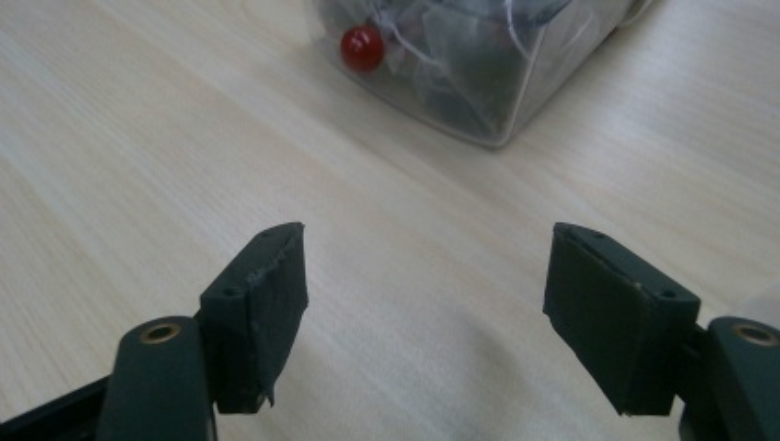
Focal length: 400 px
- how wide the small red knob is? (Unit: centimeters)
- 1.6 centimetres, roughly.
